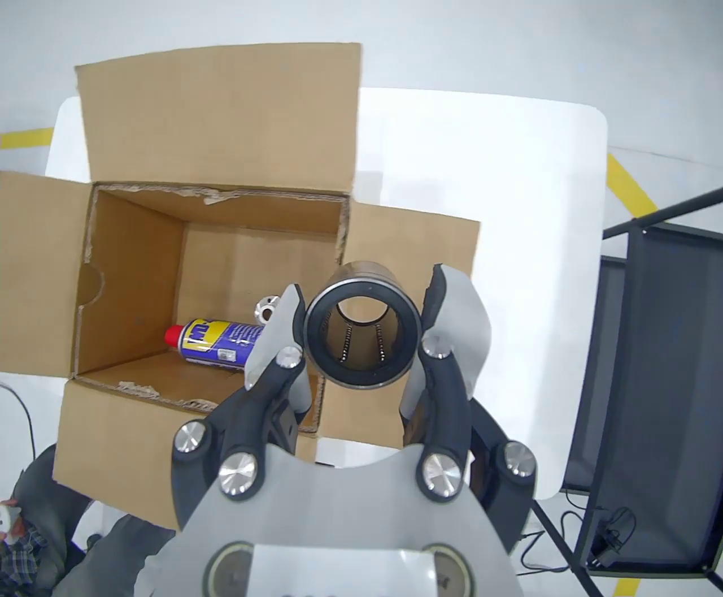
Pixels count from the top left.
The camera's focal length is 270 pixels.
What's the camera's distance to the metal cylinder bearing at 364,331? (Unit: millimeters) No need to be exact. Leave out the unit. 140
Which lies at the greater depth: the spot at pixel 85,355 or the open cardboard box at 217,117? spot at pixel 85,355
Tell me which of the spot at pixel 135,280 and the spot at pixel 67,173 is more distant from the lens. spot at pixel 67,173
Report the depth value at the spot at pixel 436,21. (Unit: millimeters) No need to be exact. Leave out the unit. 1050
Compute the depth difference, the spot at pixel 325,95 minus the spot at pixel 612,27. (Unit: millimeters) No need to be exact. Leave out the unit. -725
